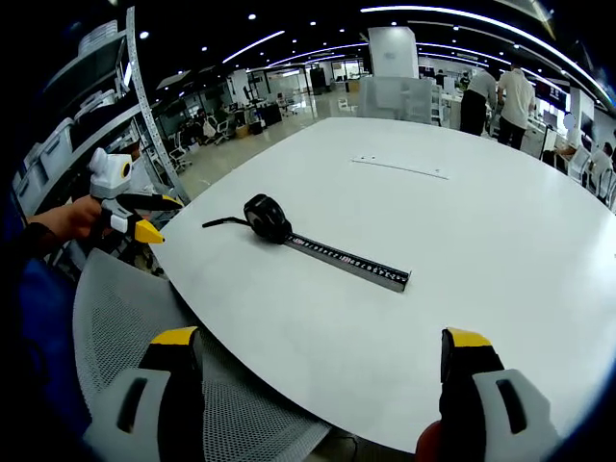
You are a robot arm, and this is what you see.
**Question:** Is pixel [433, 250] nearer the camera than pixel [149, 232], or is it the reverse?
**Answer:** Pixel [149, 232]

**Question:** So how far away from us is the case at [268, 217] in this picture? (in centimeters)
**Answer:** About 35.5 cm

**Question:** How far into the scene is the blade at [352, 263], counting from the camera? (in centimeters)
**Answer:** About 31.2 cm

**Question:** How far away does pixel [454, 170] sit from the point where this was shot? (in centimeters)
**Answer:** About 48.0 cm

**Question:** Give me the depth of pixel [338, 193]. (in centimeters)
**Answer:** About 47.4 cm

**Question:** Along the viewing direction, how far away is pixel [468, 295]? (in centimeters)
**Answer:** About 23.7 cm

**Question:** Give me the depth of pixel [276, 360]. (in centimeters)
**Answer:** About 23.1 cm

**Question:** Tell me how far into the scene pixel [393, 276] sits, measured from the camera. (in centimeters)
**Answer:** About 27.8 cm

